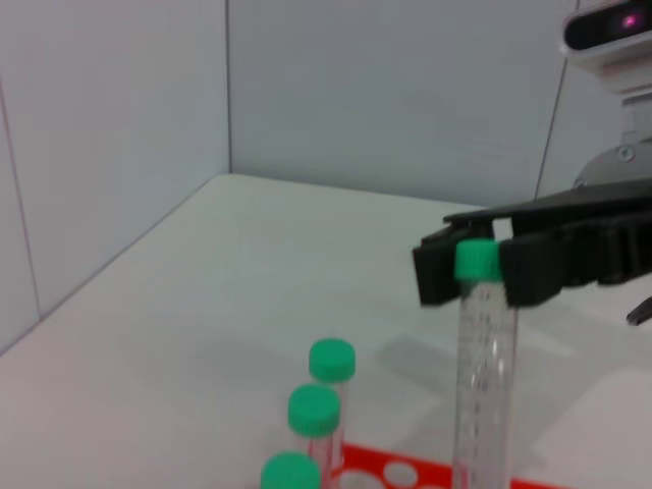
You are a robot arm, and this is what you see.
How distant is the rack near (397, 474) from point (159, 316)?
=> 0.258 m.
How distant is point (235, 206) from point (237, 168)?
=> 0.127 m.
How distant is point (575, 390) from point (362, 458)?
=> 0.214 m.
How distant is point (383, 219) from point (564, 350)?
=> 0.258 m.
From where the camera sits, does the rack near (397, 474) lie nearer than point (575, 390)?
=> Yep.
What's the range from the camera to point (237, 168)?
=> 0.804 m.
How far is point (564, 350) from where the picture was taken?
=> 0.490 m.
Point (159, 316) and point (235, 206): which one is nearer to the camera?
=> Point (159, 316).
